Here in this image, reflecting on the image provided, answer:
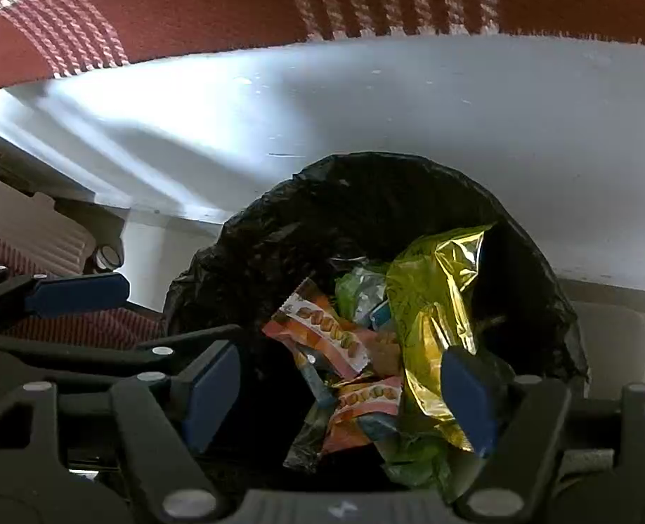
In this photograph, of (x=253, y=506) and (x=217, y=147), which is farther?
(x=217, y=147)

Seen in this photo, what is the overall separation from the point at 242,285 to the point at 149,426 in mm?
319

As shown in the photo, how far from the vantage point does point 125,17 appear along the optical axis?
24.3 cm

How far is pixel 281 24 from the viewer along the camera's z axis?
218 mm

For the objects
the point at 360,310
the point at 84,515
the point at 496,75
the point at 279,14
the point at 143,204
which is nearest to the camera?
the point at 84,515

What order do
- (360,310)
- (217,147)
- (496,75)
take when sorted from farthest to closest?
(217,147), (360,310), (496,75)

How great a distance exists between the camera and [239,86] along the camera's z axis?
39.1cm

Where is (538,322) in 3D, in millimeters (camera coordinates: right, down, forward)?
(119, 35, 273)

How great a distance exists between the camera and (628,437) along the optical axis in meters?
0.066

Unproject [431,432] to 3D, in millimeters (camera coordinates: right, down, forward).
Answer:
(72, 114, 332)

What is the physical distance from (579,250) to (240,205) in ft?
1.468

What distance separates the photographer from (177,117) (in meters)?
0.486

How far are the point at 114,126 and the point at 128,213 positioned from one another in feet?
1.536

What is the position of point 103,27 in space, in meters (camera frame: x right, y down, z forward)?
(-0.125, -0.130, 0.257)

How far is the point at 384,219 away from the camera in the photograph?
1.274 ft

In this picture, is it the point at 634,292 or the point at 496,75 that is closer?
the point at 496,75

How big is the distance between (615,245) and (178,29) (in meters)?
0.422

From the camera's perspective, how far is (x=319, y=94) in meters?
0.369

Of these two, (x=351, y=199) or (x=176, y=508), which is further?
(x=351, y=199)

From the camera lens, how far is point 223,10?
219 millimetres

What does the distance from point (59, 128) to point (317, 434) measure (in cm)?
52.7

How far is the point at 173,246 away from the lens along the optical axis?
96.1 centimetres

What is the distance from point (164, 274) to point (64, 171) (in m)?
0.271
